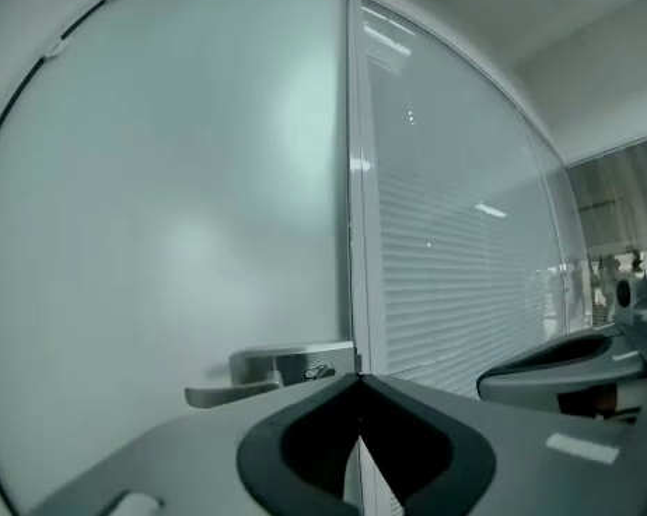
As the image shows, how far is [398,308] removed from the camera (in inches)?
13.54

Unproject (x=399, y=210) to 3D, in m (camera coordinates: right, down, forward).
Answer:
(0.144, -0.094, 0.385)

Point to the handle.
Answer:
(273, 374)

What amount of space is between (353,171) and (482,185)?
43.5cm

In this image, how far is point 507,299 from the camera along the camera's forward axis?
1.504ft

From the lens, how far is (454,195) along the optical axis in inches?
17.72

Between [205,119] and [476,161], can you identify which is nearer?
[205,119]

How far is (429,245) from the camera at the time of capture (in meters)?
0.394

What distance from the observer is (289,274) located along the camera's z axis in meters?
0.322

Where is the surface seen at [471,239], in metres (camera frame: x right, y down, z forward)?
(0.359, -0.052, 0.442)

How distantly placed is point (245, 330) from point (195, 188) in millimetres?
228

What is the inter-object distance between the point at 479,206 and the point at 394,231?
0.326m

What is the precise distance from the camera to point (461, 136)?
517 millimetres

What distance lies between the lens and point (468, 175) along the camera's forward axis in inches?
19.18

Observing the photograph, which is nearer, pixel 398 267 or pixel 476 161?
pixel 398 267

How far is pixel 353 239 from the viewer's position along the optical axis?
33.4 centimetres

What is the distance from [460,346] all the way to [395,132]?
0.502 m
